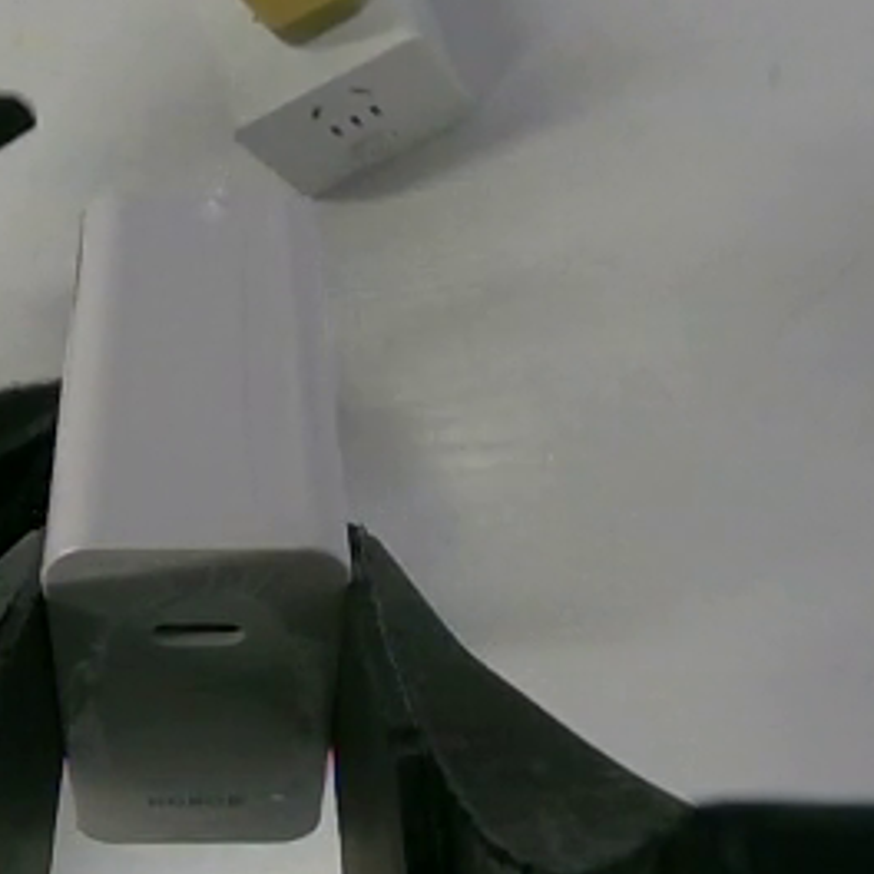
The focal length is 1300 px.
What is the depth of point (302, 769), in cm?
13.9
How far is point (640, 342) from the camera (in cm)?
36.3
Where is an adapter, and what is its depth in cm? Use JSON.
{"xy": [196, 531], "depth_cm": 11.9}
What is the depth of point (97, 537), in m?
0.119
